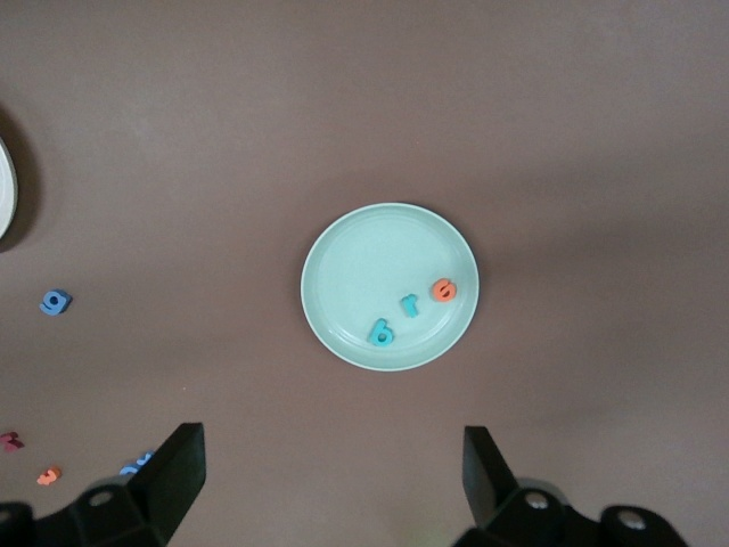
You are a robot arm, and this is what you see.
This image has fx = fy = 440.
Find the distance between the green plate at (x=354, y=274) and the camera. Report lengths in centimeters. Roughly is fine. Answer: 51
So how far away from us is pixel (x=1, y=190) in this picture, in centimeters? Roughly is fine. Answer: 47
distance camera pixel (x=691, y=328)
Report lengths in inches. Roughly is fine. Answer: 21
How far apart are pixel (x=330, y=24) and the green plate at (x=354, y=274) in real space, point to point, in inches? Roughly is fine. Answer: 10
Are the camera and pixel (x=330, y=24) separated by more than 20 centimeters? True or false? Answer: True
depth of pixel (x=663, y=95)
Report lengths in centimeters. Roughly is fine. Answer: 45
